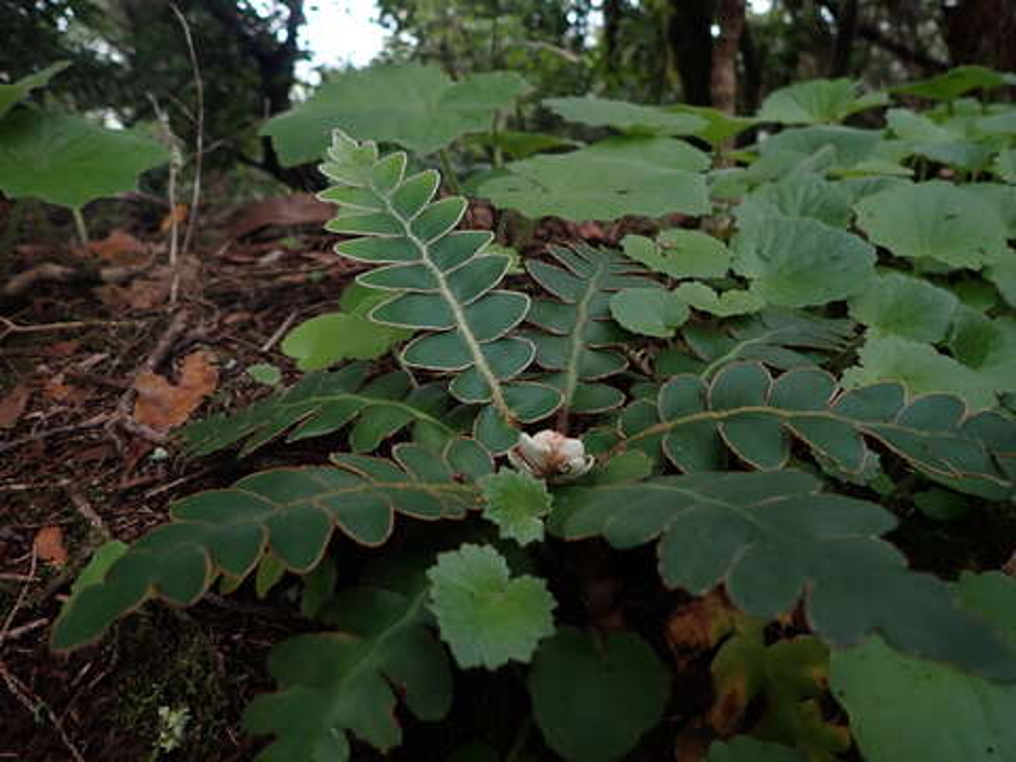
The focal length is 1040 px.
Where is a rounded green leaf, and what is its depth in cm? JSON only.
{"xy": [392, 109], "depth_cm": 49.7}
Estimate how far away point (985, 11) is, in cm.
78.1
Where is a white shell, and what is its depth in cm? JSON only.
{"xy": [551, 456], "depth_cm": 31.3}
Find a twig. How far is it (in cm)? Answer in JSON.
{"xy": [172, 195], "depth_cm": 50.8}
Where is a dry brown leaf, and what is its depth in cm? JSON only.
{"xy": [280, 212], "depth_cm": 57.3}
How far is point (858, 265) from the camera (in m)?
0.39
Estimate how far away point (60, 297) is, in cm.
48.8
